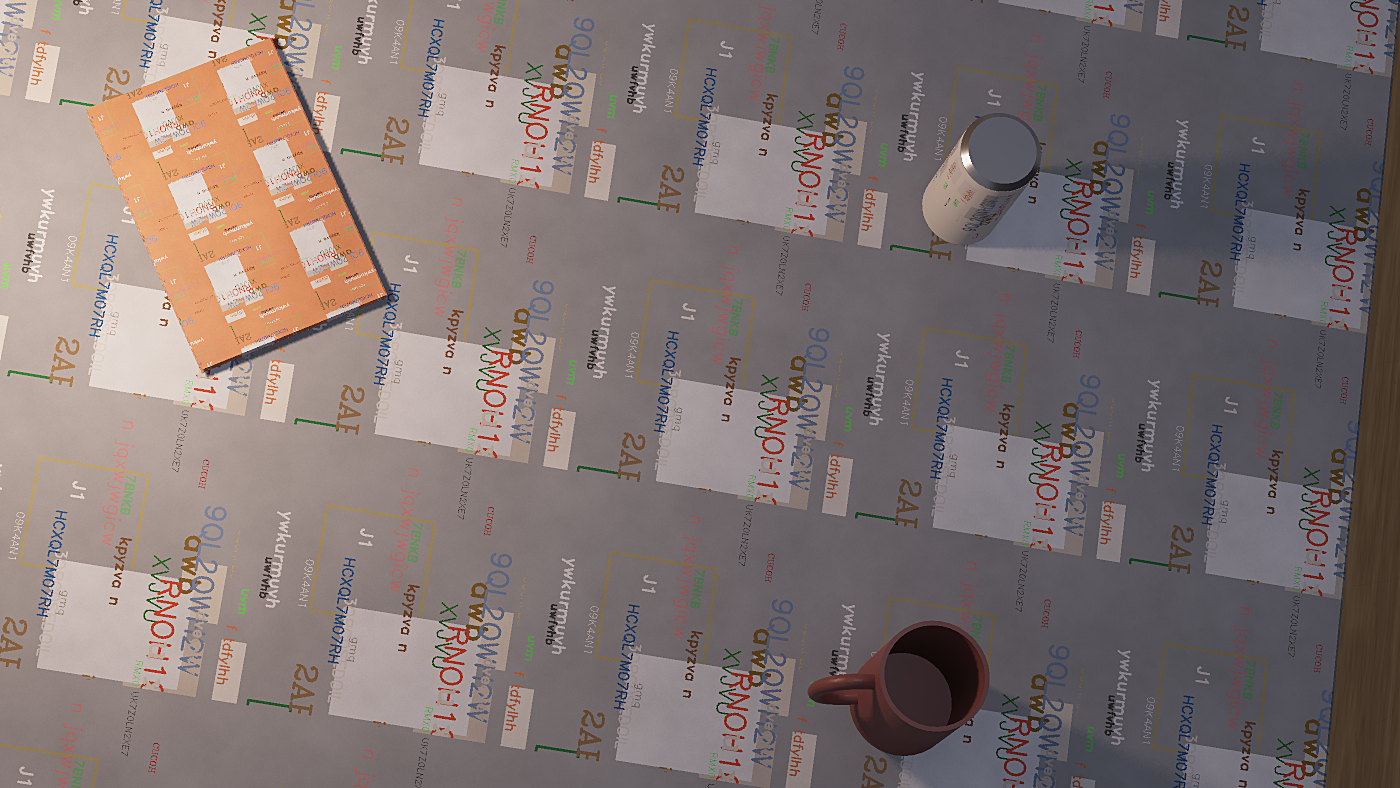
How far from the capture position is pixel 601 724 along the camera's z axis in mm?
2437

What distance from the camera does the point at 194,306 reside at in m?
2.454

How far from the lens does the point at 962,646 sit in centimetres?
239.5

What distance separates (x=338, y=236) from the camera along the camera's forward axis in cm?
247.9

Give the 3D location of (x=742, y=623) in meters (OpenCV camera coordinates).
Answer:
(0.028, 0.150, 2.466)

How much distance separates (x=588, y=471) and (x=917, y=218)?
28.7 centimetres

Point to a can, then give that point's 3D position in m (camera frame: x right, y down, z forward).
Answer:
(981, 178), at (0.180, -0.138, 2.421)

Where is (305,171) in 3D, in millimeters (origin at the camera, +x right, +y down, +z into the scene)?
(-260, -146, 2486)

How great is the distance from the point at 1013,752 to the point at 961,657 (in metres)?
0.096

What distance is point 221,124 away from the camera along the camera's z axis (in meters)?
2.486

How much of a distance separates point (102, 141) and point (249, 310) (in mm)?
148

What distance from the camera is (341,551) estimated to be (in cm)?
243.9

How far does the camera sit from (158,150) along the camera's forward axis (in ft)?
8.122

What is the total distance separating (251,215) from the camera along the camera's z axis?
8.117 feet

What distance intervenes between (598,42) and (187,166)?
0.290 metres
